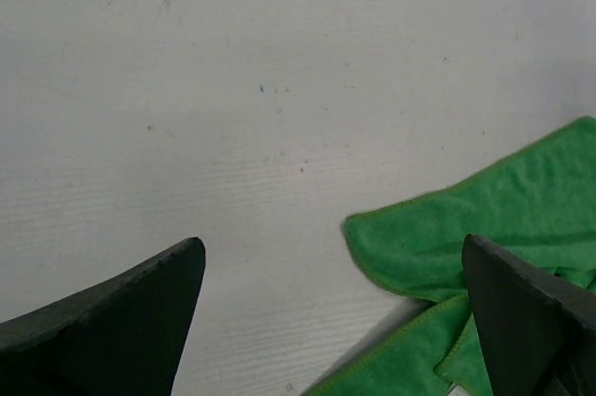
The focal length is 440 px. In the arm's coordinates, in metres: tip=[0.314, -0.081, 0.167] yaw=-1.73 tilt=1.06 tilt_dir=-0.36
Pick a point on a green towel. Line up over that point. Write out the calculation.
Green towel: at (533, 199)
Where the gripper would land: (261, 245)
Offset right in the picture ≈ 0.228 m
Offset up in the picture ≈ 0.041 m
Picture right, in the arm's axes = (cos(yaw), sin(yaw)) = (cos(-1.73), sin(-1.73)) = (-0.159, -0.987)
Picture up, in the arm's axes = (-sin(yaw), cos(yaw)) = (0.987, -0.159)
Move = offset right × picture right + offset up × picture up = 0.228 × (-0.159, -0.987) + 0.041 × (0.987, -0.159) = (0.004, -0.232) m
Target = tip + move = (0.314, -0.081) + (0.004, -0.232) = (0.318, -0.313) m
Distance to move = √(0.004² + (-0.232)²) = 0.232 m
Lined up to begin with (within 0.02 m)? 0.232 ≥ 0.02, so no
